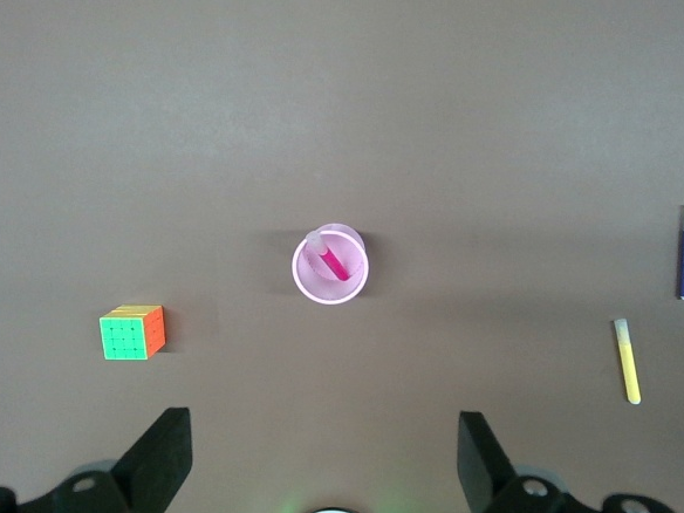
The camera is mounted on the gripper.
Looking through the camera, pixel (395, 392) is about 66.7 cm away.
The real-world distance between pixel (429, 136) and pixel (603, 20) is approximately 25.3 cm.
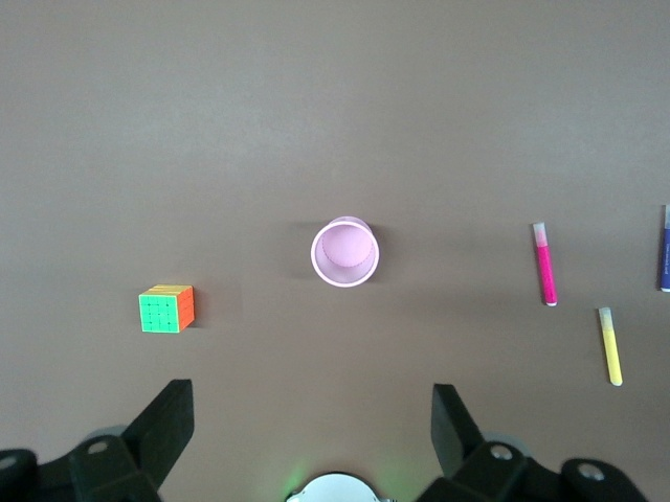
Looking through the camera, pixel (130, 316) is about 68.4 cm away.
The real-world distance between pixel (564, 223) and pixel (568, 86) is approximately 19.6 cm.
